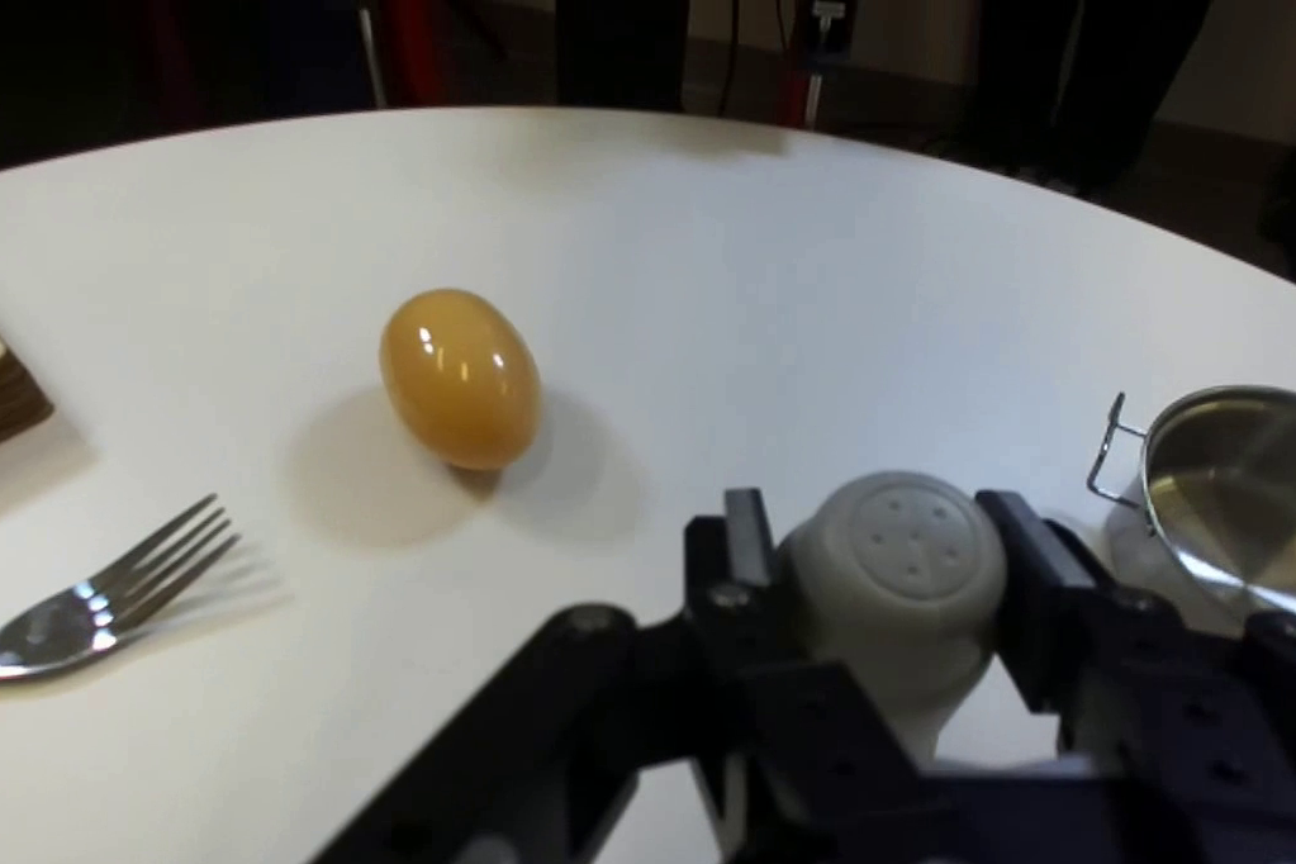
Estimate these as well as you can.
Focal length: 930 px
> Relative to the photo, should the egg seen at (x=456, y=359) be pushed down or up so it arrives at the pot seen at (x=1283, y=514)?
down
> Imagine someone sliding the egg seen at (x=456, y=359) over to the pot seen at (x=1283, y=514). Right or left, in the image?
right
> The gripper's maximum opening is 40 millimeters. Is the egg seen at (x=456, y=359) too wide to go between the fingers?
yep
